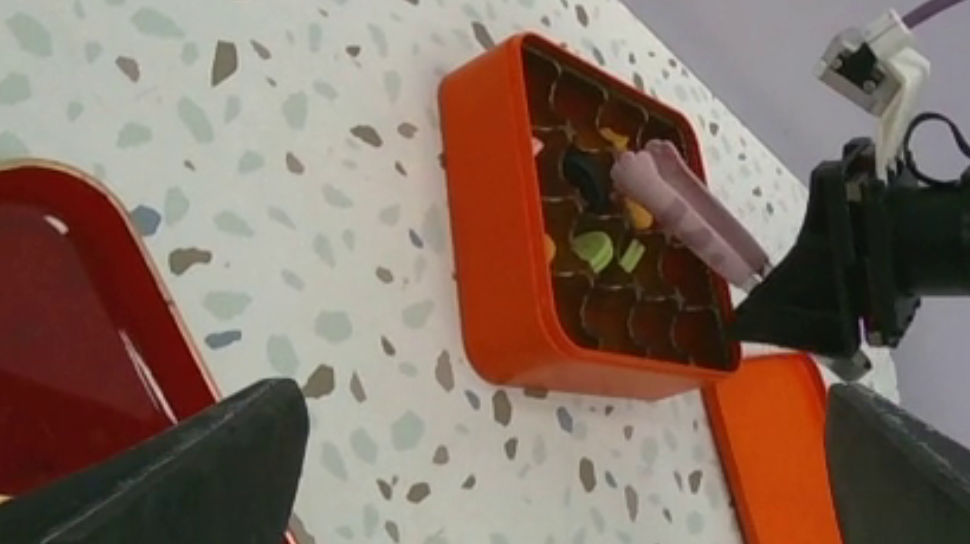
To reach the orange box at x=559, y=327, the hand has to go left.
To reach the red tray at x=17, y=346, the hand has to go left.
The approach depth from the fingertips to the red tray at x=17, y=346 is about 10 centimeters.
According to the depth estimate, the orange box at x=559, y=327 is 44 centimeters from the camera.
